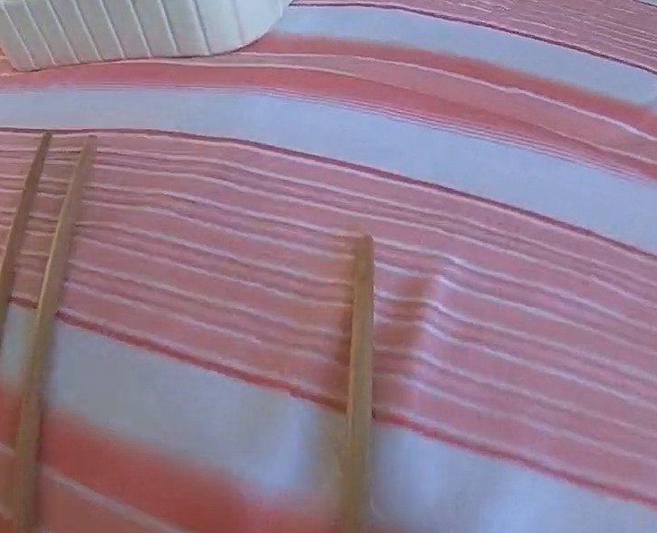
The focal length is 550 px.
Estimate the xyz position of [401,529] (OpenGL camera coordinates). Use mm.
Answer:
(18, -63, -121)

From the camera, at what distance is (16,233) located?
188mm

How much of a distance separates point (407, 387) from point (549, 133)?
115mm

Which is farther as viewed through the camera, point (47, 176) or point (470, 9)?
point (470, 9)

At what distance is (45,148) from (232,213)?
4.08 inches

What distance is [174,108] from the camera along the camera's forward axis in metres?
0.216

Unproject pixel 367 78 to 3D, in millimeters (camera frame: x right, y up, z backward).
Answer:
(14, 77, -214)

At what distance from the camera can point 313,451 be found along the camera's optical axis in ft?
0.440

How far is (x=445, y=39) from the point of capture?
0.228 meters

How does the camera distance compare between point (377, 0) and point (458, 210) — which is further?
point (377, 0)

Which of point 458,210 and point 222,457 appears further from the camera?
point 458,210

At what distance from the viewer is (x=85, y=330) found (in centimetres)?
16.2

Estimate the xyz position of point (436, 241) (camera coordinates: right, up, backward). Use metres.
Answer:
(0.033, 0.008, -0.166)

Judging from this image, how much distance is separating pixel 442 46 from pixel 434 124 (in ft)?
0.179

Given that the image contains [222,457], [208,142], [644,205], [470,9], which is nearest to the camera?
[222,457]

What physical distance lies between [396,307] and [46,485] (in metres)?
0.114

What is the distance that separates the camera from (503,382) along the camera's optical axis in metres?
0.140

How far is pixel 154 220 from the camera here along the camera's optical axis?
0.182m

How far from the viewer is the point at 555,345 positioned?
145 mm

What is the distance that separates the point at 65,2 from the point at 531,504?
274mm

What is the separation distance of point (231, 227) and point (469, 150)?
8.5cm

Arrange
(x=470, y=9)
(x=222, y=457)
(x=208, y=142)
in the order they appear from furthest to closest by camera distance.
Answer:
(x=470, y=9)
(x=208, y=142)
(x=222, y=457)

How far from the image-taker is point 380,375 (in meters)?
0.144
